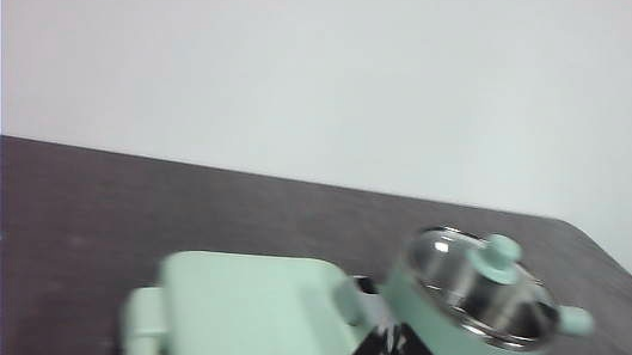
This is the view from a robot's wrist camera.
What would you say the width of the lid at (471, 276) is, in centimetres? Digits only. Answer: 14.1
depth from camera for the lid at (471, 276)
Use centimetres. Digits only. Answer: 47.6
